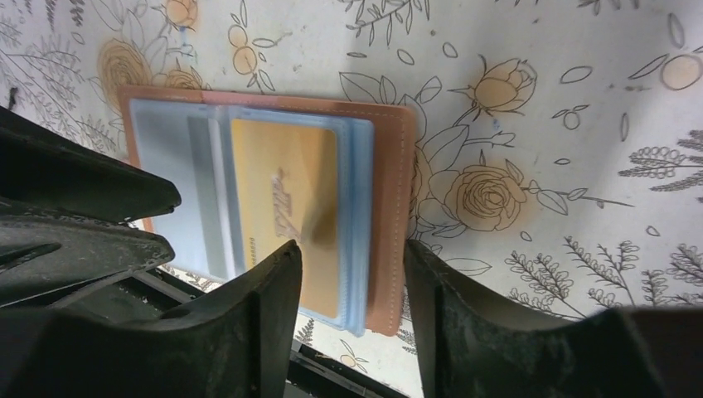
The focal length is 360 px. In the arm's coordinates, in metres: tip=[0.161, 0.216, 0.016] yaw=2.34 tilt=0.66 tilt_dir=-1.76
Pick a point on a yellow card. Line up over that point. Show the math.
Yellow card: at (283, 208)
Where the gripper would land: (353, 247)
Gap right in the picture ≈ -0.033 m
Gap up in the picture ≈ 0.013 m
Picture right, in the arm's axes = (cos(yaw), sin(yaw)) = (cos(2.34), sin(2.34)) = (-0.696, 0.718)
Picture up, in the arm's axes = (-sin(yaw), cos(yaw)) = (-0.718, -0.696)
Move = gap right × picture right + gap up × picture up = -0.033 × (-0.696, 0.718) + 0.013 × (-0.718, -0.696) = (0.014, -0.033) m
Goal = tip + move = (0.161, 0.216) + (0.014, -0.033) = (0.175, 0.183) m
Length of the move = √(0.014² + (-0.033)²) = 0.036 m
Lined up before moving (within 0.02 m)? 0.036 ≥ 0.02, so no
